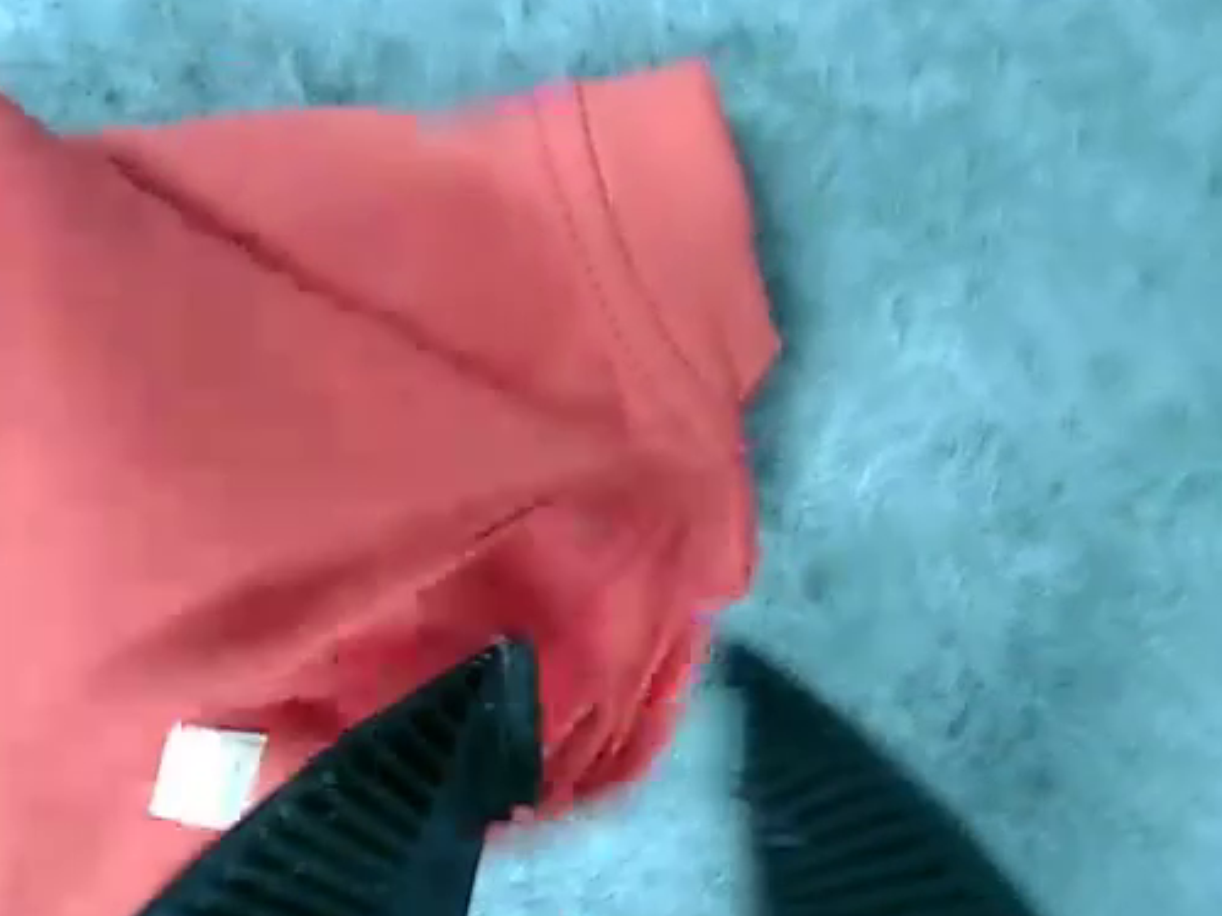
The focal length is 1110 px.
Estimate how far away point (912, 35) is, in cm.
18.3
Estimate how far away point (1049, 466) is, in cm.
20.6
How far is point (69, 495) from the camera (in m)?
0.164
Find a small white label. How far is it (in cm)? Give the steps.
Location: (202, 775)
Edge pixels: (158, 766), (259, 786)
Span in pixels = sqrt((259 - 158)^2 + (786 - 766)^2) = 103 px
Real span: about 1.6 cm
Distance from the camera = focal length * real span / span in pixels = 1110 * 1.6 / 103 = 17.2 cm
